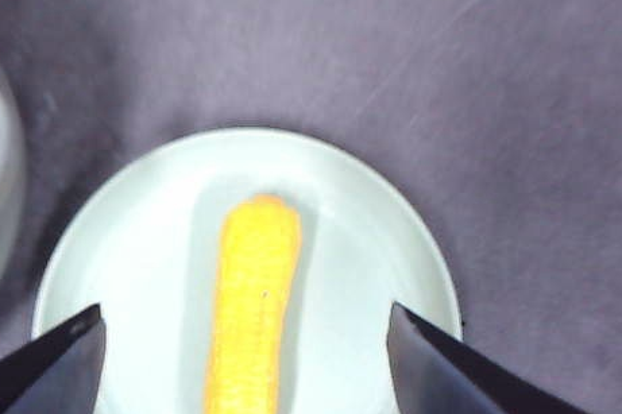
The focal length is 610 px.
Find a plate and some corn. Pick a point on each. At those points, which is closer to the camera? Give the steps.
Plate: pixel (136, 251), depth ≈ 31.5 cm
Corn: pixel (259, 243), depth ≈ 28.0 cm
Compare the depths: 28.0 < 31.5
Closer to the camera: corn
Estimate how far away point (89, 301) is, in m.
0.306
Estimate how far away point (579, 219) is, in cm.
32.2
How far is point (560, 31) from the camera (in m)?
0.349
